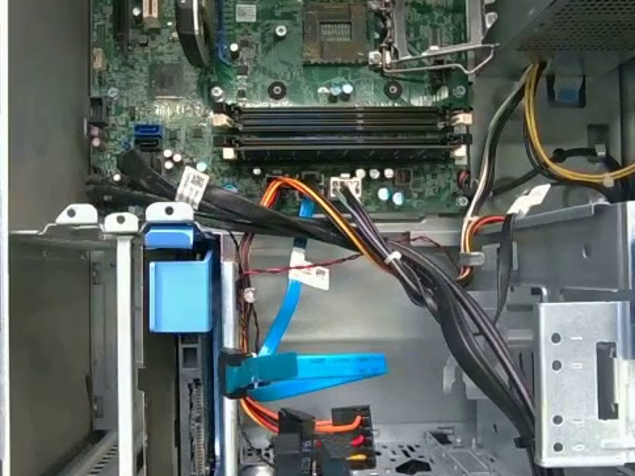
need distance the disk at <181, 299> to the point at <420, 134>
Roughly is fine.
Approximately 21 cm.

Has the disk at <181, 299> got more than 50 cm of space between it and the camera? Answer yes or no.
No.

Measure the point at <146, 75> to the point at <608, 108>, straight line. Roughly is fine.
Approximately 31 cm.

Let me know the depth of the point at <592, 404>. Roughly is fine.
Approximately 20 cm.

Estimate how far from the lens the point at <387, 446> is. Roughly is fine.
Approximately 34 cm.

